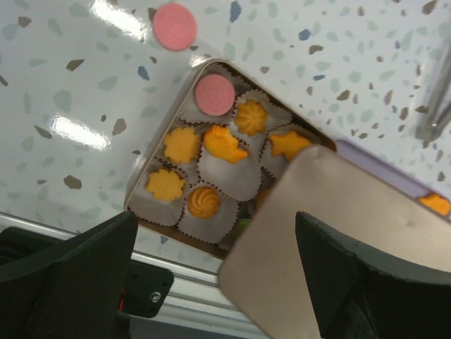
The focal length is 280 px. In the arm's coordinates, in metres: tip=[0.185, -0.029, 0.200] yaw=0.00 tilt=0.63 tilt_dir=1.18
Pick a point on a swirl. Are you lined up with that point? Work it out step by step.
Swirl: pixel (204, 200)
Going straight down, the gripper lands at: (180, 155)
Gap right in the picture: about 0.028 m
Gap up in the picture: about -0.060 m
Picture right, in the arm's axes = (cos(yaw), sin(yaw)) = (cos(0.00), sin(0.00)) = (1.000, 0.000)
Picture up, in the arm's axes = (-sin(yaw), cos(yaw)) = (0.000, 1.000)
Move = gap right * picture right + gap up * picture up = 0.028 * (1.000, 0.000) + (-0.060) * (0.000, 1.000) = (0.028, -0.060) m
Goal = tip + move = (0.185, -0.029) + (0.028, -0.060) = (0.213, -0.089) m
Distance to move = sqrt(0.028^2 + (-0.060)^2) = 0.066 m
Lined up (within 0.02 m)? 0.066 >= 0.02, so no
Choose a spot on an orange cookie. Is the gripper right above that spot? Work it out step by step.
Orange cookie: pixel (182, 143)
Going straight down, the gripper lands at: (180, 155)
Gap right in the picture: about 0.003 m
Gap up in the picture: about 0.014 m
Picture right, in the arm's axes = (cos(yaw), sin(yaw)) = (cos(0.00), sin(0.00)) = (1.000, 0.000)
Picture up, in the arm's axes = (-sin(yaw), cos(yaw)) = (0.000, 1.000)
Move = gap right * picture right + gap up * picture up = 0.003 * (1.000, 0.000) + 0.014 * (0.000, 1.000) = (0.003, 0.014) m
Goal = tip + move = (0.185, -0.029) + (0.003, 0.014) = (0.188, -0.015) m
Distance to move = sqrt(0.003^2 + 0.014^2) = 0.014 m
Lined up (within 0.02 m)? 0.014 < 0.02, so yes
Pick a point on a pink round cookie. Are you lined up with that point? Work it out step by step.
Pink round cookie: pixel (174, 24)
Going straight down, the gripper lands at: (180, 155)
Gap right in the picture: about 0.001 m
Gap up in the picture: about 0.136 m
Picture right, in the arm's axes = (cos(yaw), sin(yaw)) = (cos(0.00), sin(0.00)) = (1.000, 0.000)
Picture up, in the arm's axes = (-sin(yaw), cos(yaw)) = (0.000, 1.000)
Move = gap right * picture right + gap up * picture up = 0.001 * (1.000, 0.000) + 0.136 * (0.000, 1.000) = (0.001, 0.136) m
Goal = tip + move = (0.185, -0.029) + (0.001, 0.136) = (0.186, 0.107) m
Distance to move = sqrt(0.001^2 + 0.136^2) = 0.136 m
Lined up (within 0.02 m)? 0.136 >= 0.02, so no
